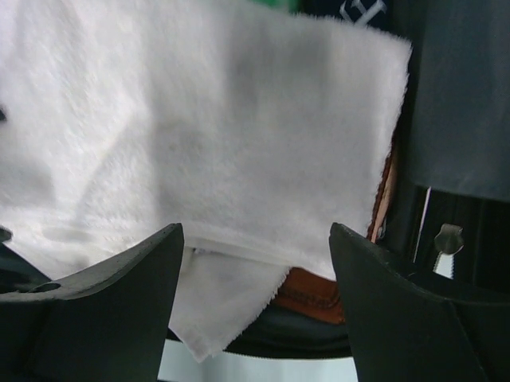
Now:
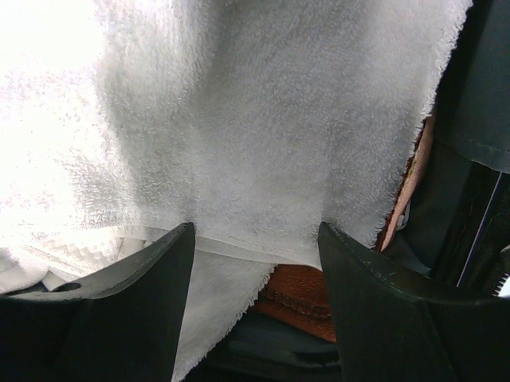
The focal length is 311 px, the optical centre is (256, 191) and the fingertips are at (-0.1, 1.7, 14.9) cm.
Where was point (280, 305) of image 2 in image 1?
[293, 299]
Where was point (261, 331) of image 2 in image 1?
[280, 319]
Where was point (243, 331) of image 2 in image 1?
[267, 319]
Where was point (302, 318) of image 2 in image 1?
[310, 308]
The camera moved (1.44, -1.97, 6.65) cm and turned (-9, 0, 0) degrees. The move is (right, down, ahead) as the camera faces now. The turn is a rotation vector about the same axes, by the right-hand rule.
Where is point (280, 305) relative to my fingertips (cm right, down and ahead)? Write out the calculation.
Match in image 1: (293, 299)
Lens distortion: small
Without the rotation = (293, 299) rotated by (9, 0, 0) degrees = (292, 247)
Shift in y = 247 − 305 = -58 px
Pixels from centre = 247 − 191 = 56 px
Depth = (focal length × move down − pixels from centre × move ahead) ÷ shift = (311 × (-1.97) − 56 × 6.65) ÷ (-58) = (-612.67 − 372.4) ÷ (-58) = -985.07 ÷ (-58) = 17.0 cm
Right of the camera = (x − centre x) × depth ÷ focal length = (280 − 256) × 17.0 ÷ 311 = 1.3 cm
Down from the camera = (y − centre y) × depth ÷ focal length = (305 − 191) × 17.0 ÷ 311 = 6.2 cm
From the fingertips = (right, down, depth) − fingertips = (1.3, 6.2, 17.0) − (-0.1, 1.7, 14.9) = (1.4, 4.5, 2.1) cm
Is that point where the fingertips would close? no
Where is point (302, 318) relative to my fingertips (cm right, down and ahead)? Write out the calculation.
Match in image 1: (310, 308)
Lens distortion: small
Without the rotation = (310, 308) rotated by (9, 0, 0) degrees = (308, 255)
Shift in y = 255 − 318 = -63 px
Pixels from centre = 255 − 191 = 64 px
Depth = (focal length × move down − pixels from centre × move ahead) ÷ shift = (311 × (-1.97) − 64 × 6.65) ÷ (-63) = (-612.67 − 425.6) ÷ (-63) = -1038.27 ÷ (-63) = 16.5 cm
Right of the camera = (x − centre x) × depth ÷ focal length = (302 − 256) × 16.5 ÷ 311 = 2.4 cm
Down from the camera = (y − centre y) × depth ÷ focal length = (318 − 191) × 16.5 ÷ 311 = 6.7 cm
From the fingertips = (right, down, depth) − fingertips = (2.4, 6.7, 16.5) − (-0.1, 1.7, 14.9) = (2.5, 5.0, 1.6) cm
Is that point where the fingertips would close? no
